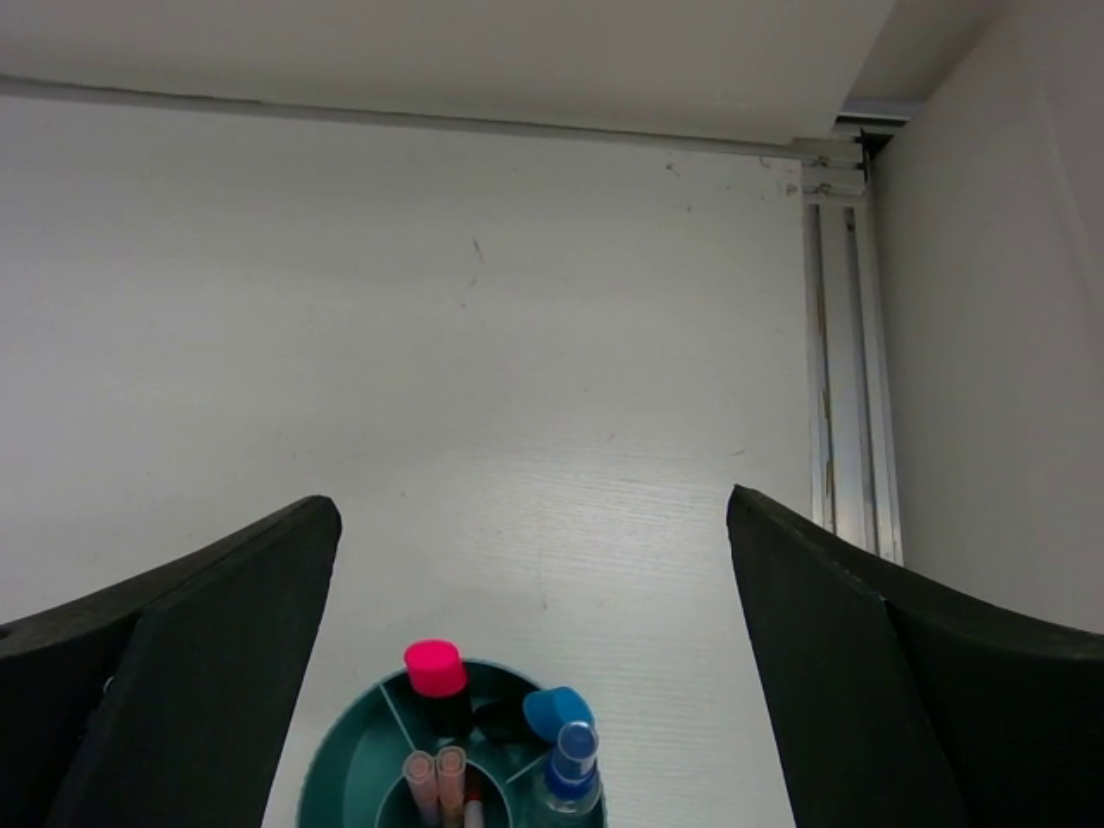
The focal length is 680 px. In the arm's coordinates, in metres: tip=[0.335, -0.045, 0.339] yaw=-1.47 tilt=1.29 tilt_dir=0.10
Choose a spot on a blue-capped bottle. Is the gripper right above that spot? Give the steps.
Blue-capped bottle: pixel (570, 784)
Going straight down, the gripper lands at: (548, 648)
Gap right in the picture ≈ 0.010 m
Gap up in the picture ≈ -0.069 m
Picture right, in the arm's axes = (cos(yaw), sin(yaw)) = (cos(-1.47), sin(-1.47)) = (0.101, -0.995)
Picture up, in the arm's axes = (-sin(yaw), cos(yaw)) = (0.995, 0.101)
Move = gap right × picture right + gap up × picture up = 0.010 × (0.101, -0.995) + (-0.069) × (0.995, 0.101) = (-0.068, -0.017) m
Goal = tip + move = (0.335, -0.045) + (-0.068, -0.017) = (0.267, -0.062) m
Distance to move = √((-0.068)² + (-0.017)²) = 0.070 m
Lined up (within 0.02 m)? 0.070 ≥ 0.02, so no
